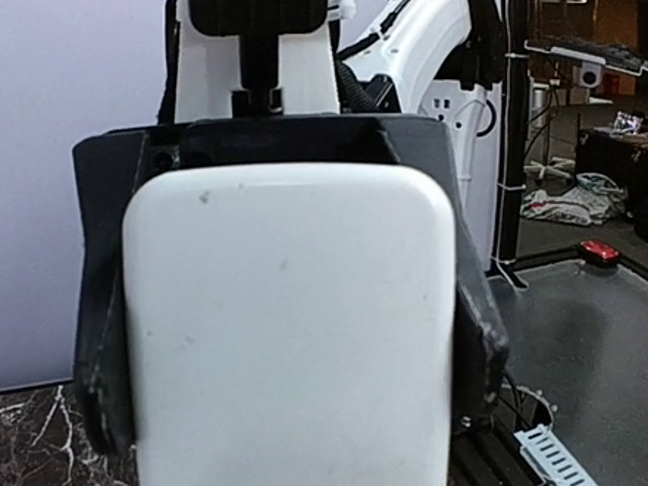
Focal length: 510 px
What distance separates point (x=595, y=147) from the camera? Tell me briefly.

Depth: 3381 mm.

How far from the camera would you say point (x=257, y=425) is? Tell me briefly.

73 mm or so.

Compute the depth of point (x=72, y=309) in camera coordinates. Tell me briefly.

Roughly 639 mm.

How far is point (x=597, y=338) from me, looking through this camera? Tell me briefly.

629 mm, roughly.

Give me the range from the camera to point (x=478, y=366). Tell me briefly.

About 80 mm.

